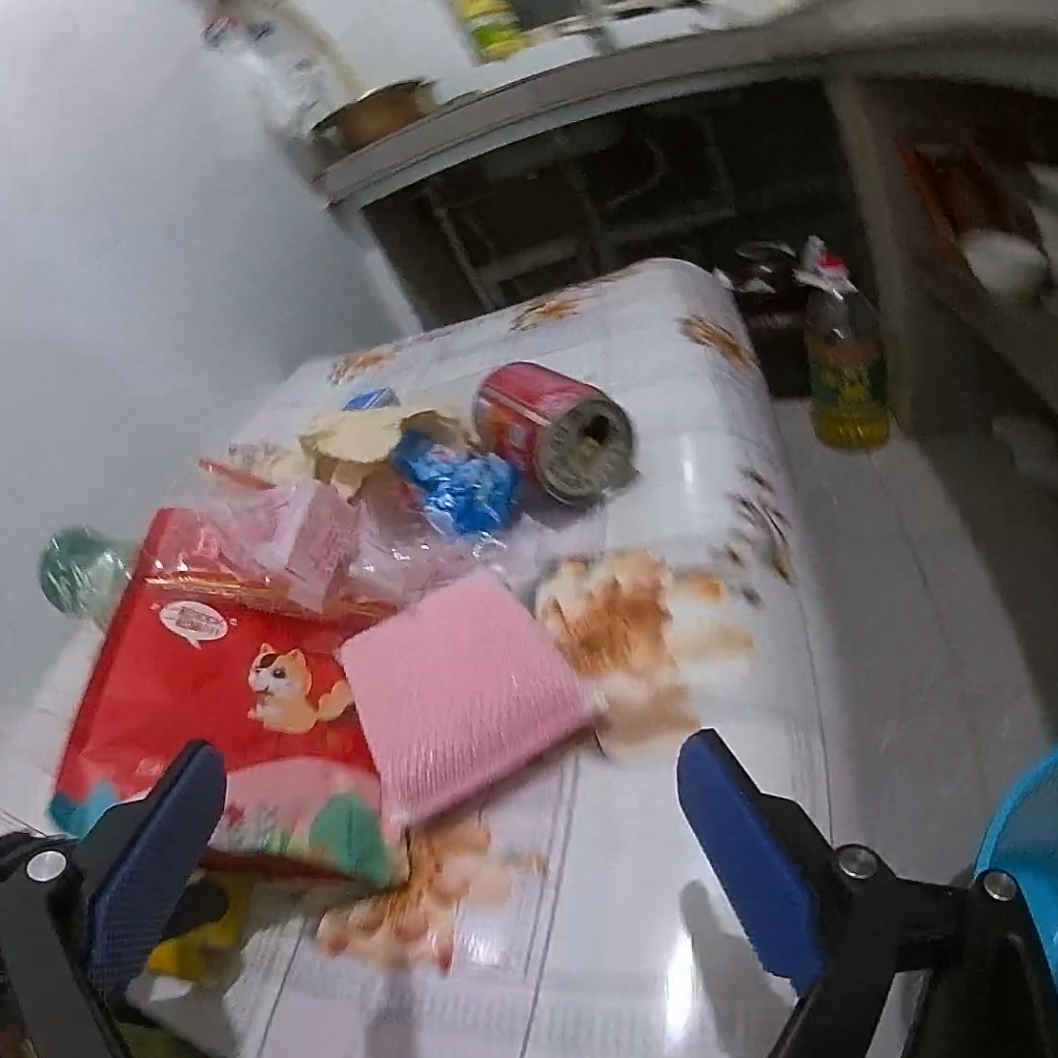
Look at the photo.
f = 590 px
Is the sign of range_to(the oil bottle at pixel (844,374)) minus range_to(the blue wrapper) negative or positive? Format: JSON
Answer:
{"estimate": "positive"}
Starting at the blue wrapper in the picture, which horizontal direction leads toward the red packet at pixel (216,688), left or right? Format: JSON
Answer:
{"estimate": "left"}
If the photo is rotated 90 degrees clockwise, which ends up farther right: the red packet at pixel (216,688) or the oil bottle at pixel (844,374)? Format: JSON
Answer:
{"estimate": "the oil bottle"}
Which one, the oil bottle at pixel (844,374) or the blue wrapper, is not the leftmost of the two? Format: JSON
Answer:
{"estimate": "the oil bottle"}
